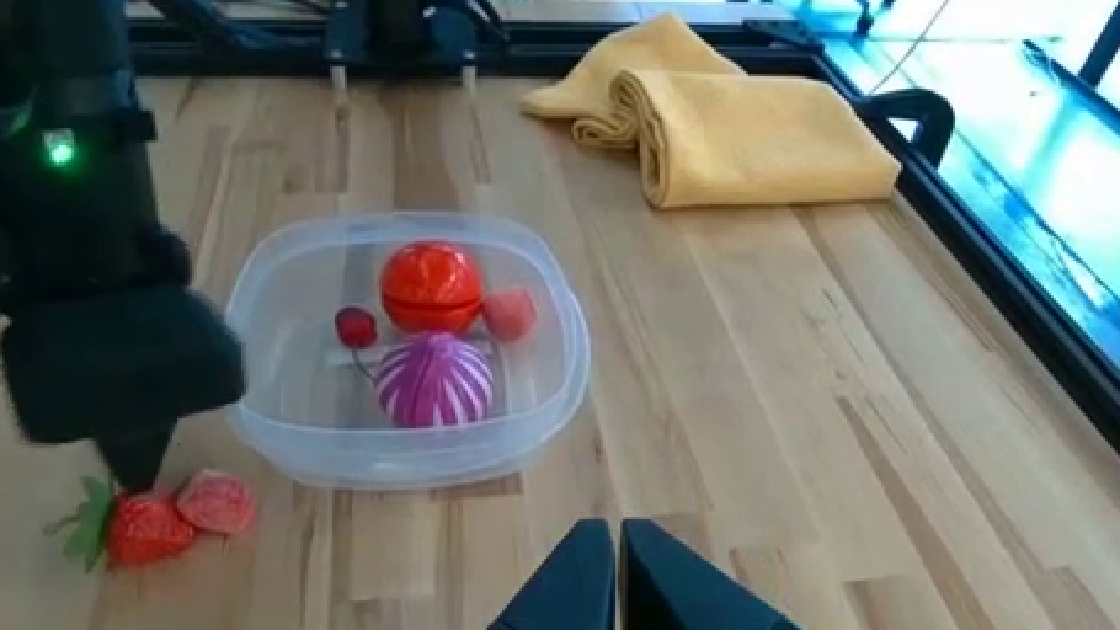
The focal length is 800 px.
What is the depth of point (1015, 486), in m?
0.41
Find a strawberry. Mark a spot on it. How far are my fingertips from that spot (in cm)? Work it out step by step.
Where the fingertips would meet: pixel (623, 553), depth ~ 10.9 cm
Strawberry: pixel (217, 498), depth ~ 34.9 cm
Forward = object depth - fingertip depth = 34.9 - 10.9 = 24.0 cm
Right of the fingertips ~ -15.5 cm
Down from the fingertips ~ 1.7 cm
Straight-line distance = sqrt(forward**2 + right**2 + down**2) = sqrt(24.0**2 + (-15.5)**2 + 1.7**2) = 28.6 cm
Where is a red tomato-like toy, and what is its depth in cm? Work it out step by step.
Pixel: (429, 281)
Opposite edges: (380, 287), (481, 287)
Size in pixels = 481 - 380 = 101 px
True size ~ 5.4 cm
Depth = focal length * true size / size in pixels = 800 * 5.4 / 101 = 42.8 cm
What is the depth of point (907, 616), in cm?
34.7
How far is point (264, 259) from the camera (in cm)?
47.4
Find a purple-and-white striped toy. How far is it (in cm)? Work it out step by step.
Pixel: (436, 375)
Opposite edges: (377, 384), (490, 374)
Size in pixels = sqrt((490 - 377)**2 + (384 - 374)**2) = 113 px
True size ~ 5.5 cm
Depth = focal length * true size / size in pixels = 800 * 5.5 / 113 = 38.9 cm
